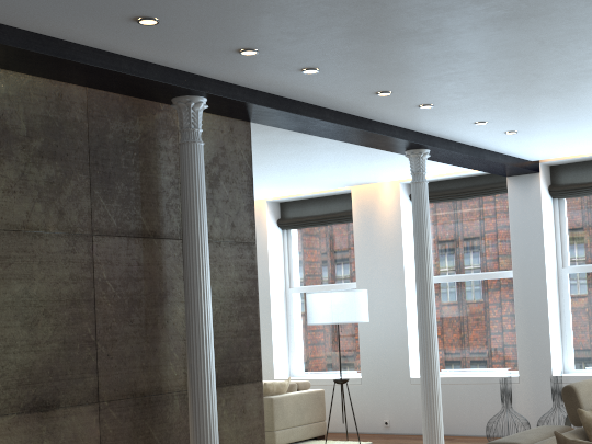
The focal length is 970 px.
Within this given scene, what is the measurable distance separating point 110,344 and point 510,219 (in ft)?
19.4

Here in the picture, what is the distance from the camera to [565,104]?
751 centimetres

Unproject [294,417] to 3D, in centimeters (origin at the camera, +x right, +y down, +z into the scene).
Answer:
(-2, 222, 1098)

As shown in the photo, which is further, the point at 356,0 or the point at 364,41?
the point at 364,41

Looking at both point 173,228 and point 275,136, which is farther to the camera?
point 275,136

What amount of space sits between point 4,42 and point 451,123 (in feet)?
13.4

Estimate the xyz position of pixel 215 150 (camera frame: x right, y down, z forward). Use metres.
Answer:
(-0.56, -0.50, 6.93)

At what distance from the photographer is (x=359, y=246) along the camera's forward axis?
11.9 meters

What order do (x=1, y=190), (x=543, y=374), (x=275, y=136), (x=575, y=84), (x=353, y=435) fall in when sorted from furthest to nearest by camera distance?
1. (x=353, y=435)
2. (x=543, y=374)
3. (x=275, y=136)
4. (x=575, y=84)
5. (x=1, y=190)

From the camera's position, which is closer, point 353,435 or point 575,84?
point 575,84

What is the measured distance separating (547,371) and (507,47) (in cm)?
542

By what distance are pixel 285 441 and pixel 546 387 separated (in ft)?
9.67

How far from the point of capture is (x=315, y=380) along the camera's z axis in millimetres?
12178

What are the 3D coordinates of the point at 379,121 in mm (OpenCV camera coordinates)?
(681, -814, 7878)

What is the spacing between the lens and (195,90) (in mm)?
6185

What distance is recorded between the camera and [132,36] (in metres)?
5.36

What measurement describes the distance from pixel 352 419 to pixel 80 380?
652 cm

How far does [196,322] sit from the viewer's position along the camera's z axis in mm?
6209

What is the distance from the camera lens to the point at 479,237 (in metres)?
11.3

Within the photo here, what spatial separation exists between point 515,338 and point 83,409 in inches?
251

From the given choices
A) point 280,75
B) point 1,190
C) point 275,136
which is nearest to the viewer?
point 1,190

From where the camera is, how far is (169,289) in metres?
6.42

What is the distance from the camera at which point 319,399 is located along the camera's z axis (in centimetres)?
1140
